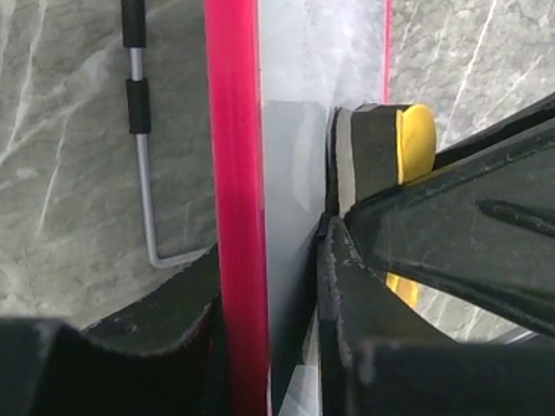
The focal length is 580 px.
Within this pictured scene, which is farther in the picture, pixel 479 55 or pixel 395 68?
pixel 479 55

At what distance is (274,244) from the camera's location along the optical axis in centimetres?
10.5

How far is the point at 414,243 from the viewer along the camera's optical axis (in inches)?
5.64

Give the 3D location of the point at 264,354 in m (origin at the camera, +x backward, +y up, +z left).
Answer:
(-0.093, -0.023, 0.002)

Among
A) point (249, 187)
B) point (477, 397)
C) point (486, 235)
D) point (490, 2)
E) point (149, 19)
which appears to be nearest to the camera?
point (477, 397)

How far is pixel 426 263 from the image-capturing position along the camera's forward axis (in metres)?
0.144

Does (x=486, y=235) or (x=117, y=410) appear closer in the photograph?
(x=117, y=410)

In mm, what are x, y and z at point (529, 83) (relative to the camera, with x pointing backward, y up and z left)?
(-460, 104, -210)

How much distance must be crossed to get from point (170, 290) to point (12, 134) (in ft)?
0.627

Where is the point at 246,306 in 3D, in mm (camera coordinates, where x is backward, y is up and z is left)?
(-92, -15, 5)

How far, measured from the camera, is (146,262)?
1.020ft

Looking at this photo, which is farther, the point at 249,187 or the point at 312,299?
the point at 312,299

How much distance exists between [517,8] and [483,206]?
0.355 m

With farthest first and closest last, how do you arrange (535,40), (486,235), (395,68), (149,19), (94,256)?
(535,40)
(395,68)
(94,256)
(149,19)
(486,235)

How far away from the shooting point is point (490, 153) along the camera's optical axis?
0.132 metres

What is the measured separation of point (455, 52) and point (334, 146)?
280 mm

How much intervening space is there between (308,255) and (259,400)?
4.5 centimetres

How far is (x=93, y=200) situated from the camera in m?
0.284

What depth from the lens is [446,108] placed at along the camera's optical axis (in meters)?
0.409

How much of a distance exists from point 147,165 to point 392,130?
179 millimetres

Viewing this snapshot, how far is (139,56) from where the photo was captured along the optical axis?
27.2 cm

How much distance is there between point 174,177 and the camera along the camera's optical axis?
0.304 m

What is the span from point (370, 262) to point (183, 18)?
0.601ft
